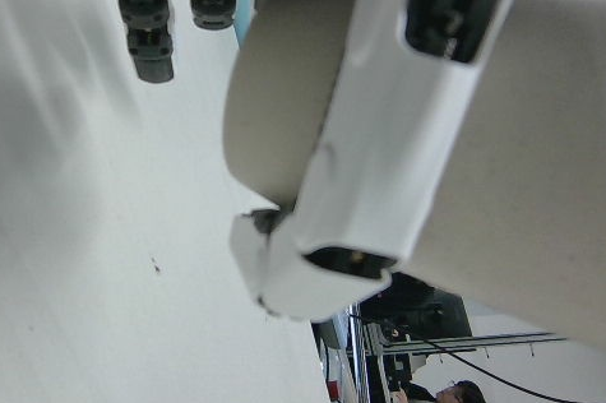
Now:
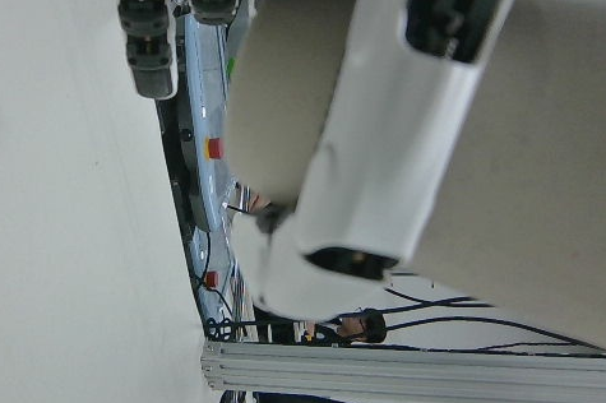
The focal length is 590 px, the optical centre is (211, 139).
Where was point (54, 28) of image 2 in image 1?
[229, 204]
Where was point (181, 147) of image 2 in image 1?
hidden
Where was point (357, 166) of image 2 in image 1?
moved
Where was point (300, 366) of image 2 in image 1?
out of view
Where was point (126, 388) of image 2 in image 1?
out of view
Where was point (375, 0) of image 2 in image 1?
on the gripper
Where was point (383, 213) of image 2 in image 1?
moved
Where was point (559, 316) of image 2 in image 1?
on the gripper
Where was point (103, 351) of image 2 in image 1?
out of view
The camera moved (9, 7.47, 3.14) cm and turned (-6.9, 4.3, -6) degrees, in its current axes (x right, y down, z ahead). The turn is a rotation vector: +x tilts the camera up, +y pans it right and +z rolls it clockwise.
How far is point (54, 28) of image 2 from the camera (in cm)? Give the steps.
Match in image 1: (229, 204)
Lens distortion: small
Without the rotation = (229, 204) rotated by (6.9, -4.3, 6) degrees = (182, 132)
Disparity in x = 182 - 54 = 128 px
Pixels from centre = 182 - 211 = -29 px
Depth = (focal length × move right - pixels from centre × move ahead) / disparity = (590 × 9 - (-29) × 3.14) / 128 = (5310 - (-91.06)) / 128 = 5401.06 / 128 = 42.2 cm
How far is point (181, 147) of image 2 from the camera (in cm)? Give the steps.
Match in image 1: hidden, so can't triangulate
Estimated depth ≈ 76.7 cm
